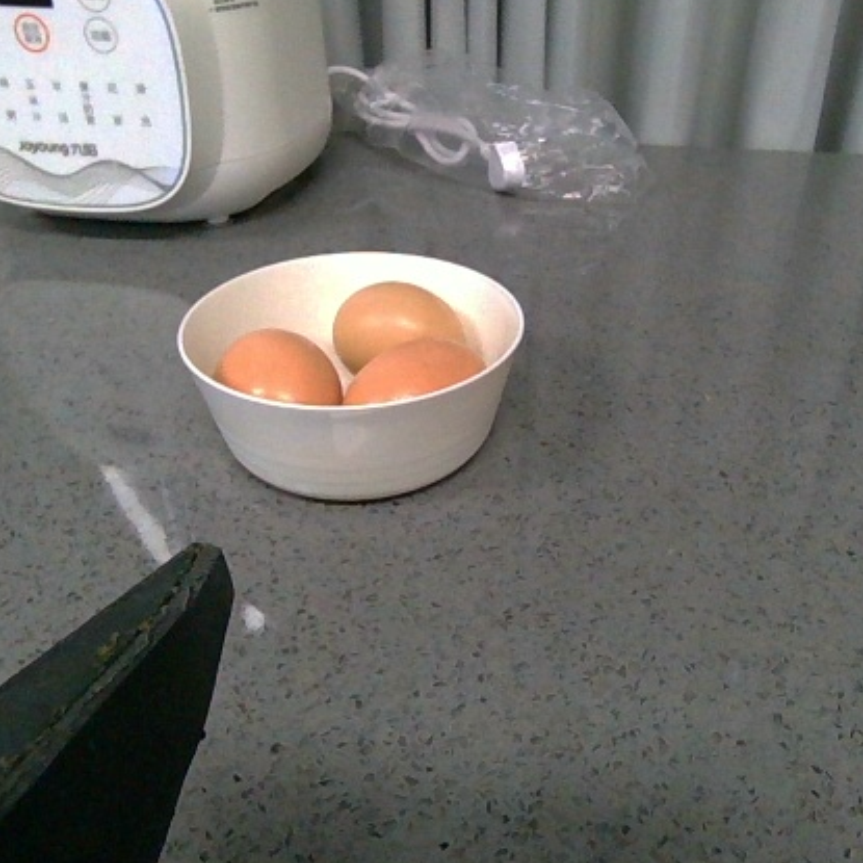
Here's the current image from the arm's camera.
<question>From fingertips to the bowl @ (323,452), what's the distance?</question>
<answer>16.5 centimetres.</answer>
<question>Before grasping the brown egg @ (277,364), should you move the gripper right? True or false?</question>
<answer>False.</answer>
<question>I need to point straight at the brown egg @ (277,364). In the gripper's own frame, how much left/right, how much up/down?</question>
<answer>Left by 7.6 centimetres, down by 6.1 centimetres.</answer>
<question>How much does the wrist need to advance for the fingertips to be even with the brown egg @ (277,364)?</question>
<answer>16.2 centimetres.</answer>
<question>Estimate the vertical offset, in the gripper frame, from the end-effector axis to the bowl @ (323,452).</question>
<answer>Down by 7.6 centimetres.</answer>
